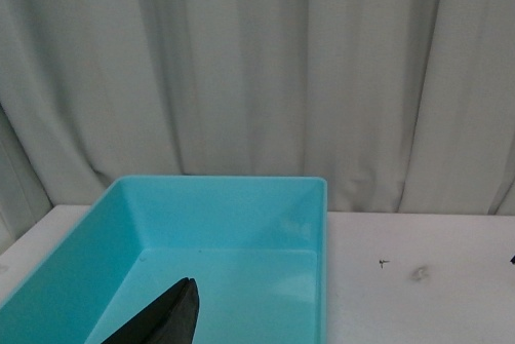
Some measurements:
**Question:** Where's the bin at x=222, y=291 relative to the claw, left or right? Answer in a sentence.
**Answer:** From the hand's current position, the bin at x=222, y=291 is to the left.

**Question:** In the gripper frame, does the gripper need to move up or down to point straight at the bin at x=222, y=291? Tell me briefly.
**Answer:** Move the gripper down.

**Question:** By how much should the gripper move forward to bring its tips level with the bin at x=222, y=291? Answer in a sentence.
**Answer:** The gripper's remaining advance to be level with the bin at x=222, y=291 is 10.5in.

